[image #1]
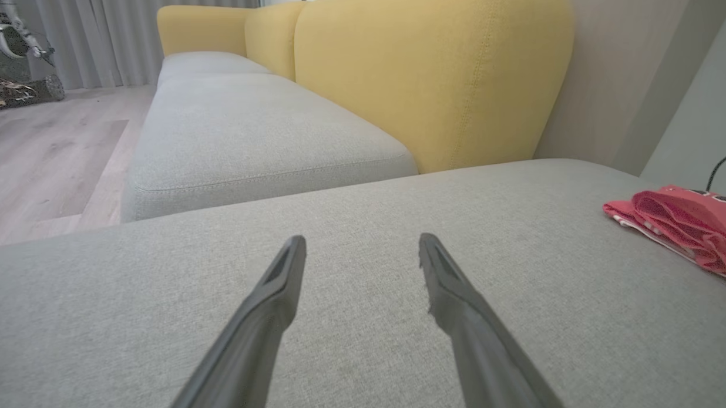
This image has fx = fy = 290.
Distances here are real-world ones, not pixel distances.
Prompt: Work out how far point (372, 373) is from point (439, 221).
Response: about 18 centimeters

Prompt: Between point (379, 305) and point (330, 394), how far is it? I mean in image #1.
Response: about 7 centimeters

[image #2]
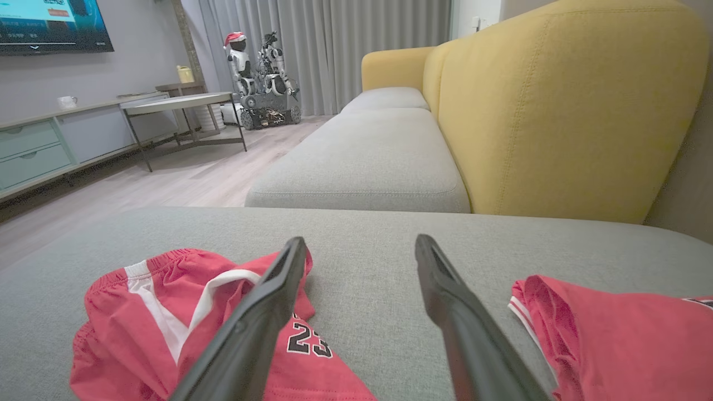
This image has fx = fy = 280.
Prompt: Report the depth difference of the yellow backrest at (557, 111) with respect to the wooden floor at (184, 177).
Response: about -144 centimeters

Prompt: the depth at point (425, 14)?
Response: about 309 centimeters

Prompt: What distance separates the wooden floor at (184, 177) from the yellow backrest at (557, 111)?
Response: about 210 centimeters

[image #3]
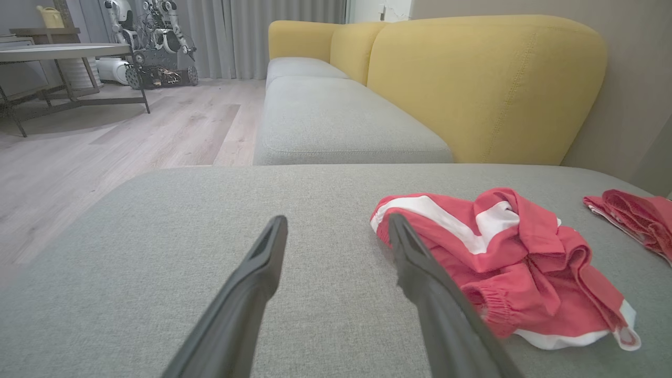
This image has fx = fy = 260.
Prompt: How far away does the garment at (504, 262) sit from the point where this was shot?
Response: about 25 centimeters

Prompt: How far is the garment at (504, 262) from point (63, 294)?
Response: about 43 centimeters

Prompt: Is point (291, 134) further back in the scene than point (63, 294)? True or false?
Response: true

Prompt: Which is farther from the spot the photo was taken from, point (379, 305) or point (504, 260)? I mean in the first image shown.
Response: point (504, 260)

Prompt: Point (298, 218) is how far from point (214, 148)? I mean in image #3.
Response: about 132 centimeters

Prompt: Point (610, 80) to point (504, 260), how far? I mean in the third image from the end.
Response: about 63 centimeters

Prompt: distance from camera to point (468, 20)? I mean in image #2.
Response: about 215 centimeters

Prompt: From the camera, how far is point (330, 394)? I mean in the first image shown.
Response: about 15 centimeters

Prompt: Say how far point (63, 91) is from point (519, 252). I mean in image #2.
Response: about 306 centimeters

